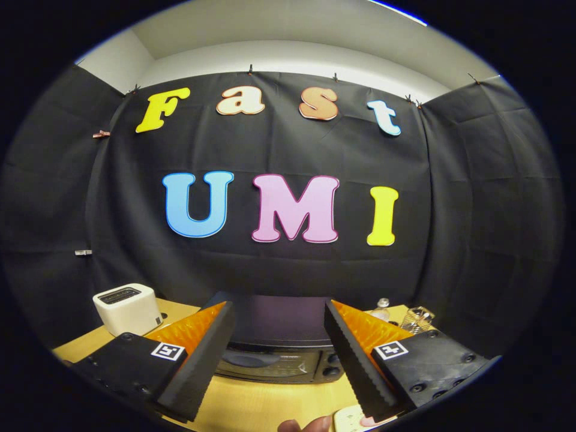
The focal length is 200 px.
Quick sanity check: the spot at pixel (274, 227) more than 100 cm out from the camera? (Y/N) N
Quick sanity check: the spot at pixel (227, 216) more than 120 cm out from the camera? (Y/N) N
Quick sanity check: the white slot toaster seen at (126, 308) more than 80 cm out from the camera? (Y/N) N
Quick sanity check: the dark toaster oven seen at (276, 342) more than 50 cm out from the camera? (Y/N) N
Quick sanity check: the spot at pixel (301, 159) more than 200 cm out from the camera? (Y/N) N
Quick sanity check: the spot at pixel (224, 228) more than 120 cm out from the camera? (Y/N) N
